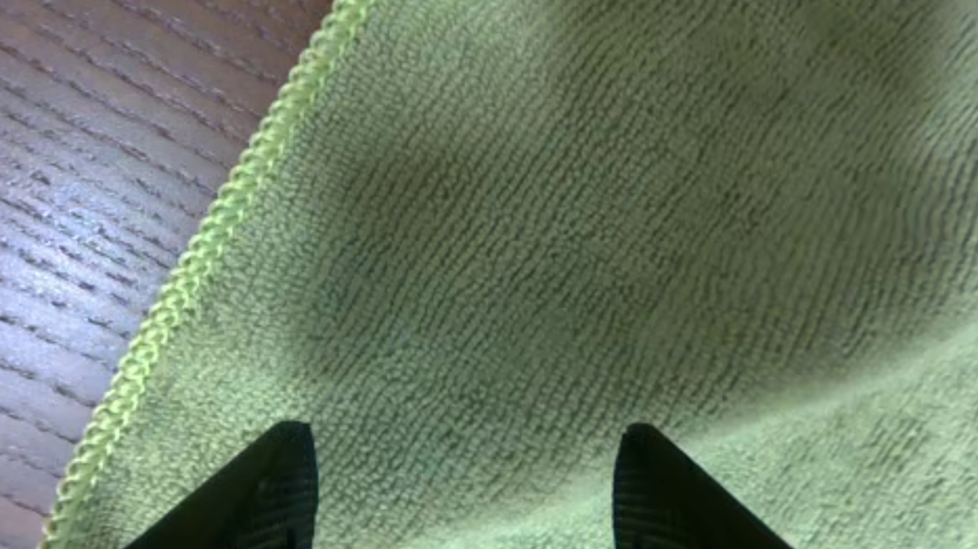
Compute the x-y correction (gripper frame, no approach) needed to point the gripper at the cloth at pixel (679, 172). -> 3.9 cm right, then 2.7 cm up
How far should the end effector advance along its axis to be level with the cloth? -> 3.8 cm
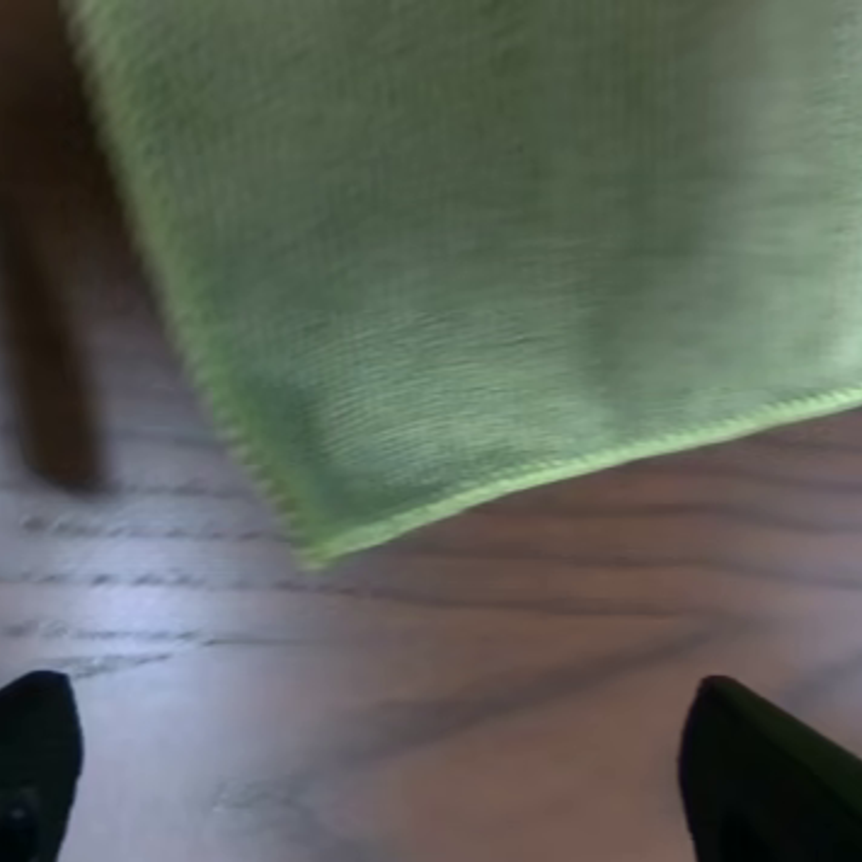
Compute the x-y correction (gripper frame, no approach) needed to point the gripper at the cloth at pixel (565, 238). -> 3.0 cm right, then 4.7 cm up
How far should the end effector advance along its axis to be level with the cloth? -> 5.0 cm
